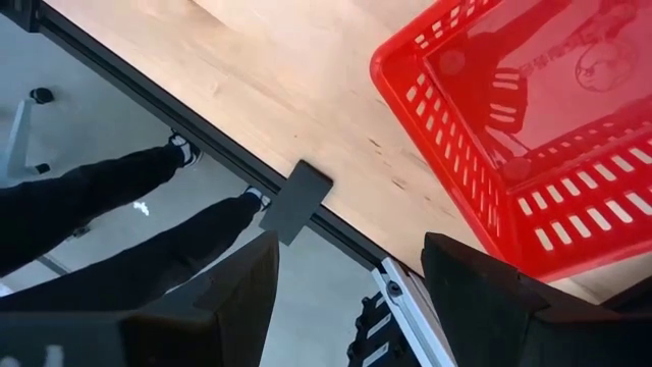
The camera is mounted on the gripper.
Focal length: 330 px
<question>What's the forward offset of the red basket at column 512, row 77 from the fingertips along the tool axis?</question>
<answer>6.7 centimeters</answer>
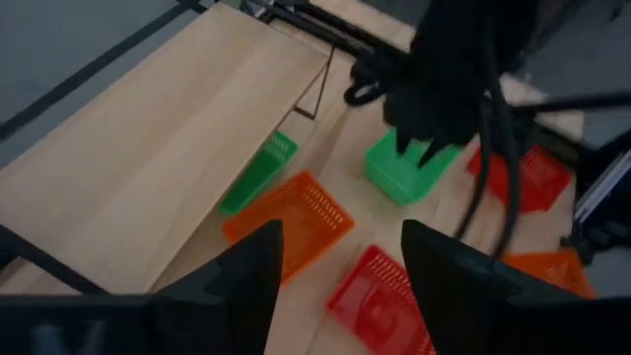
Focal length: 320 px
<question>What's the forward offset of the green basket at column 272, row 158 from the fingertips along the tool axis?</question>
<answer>40.3 centimeters</answer>
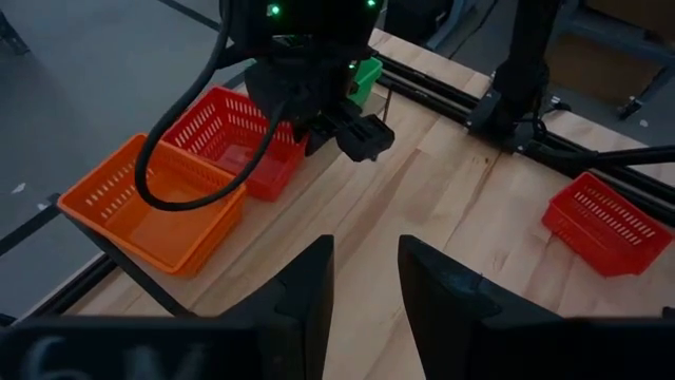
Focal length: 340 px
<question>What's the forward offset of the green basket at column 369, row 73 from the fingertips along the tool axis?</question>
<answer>39.2 centimeters</answer>
